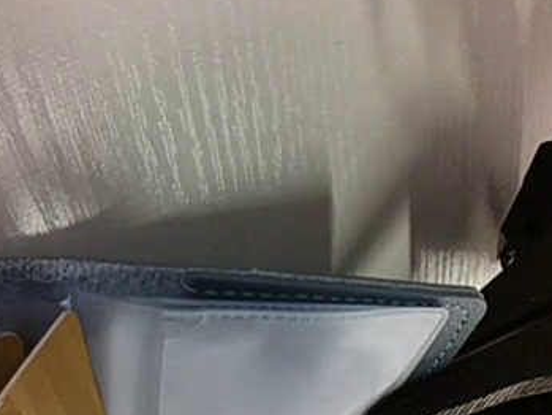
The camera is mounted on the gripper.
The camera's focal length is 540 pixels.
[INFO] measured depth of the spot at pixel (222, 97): 3.5 inches
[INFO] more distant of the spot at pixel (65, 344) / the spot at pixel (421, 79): the spot at pixel (421, 79)
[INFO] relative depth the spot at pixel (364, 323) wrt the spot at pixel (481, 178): -2.6 inches
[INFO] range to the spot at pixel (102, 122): 3.0 inches
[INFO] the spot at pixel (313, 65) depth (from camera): 3.9 inches
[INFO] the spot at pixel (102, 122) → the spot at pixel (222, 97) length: 0.9 inches
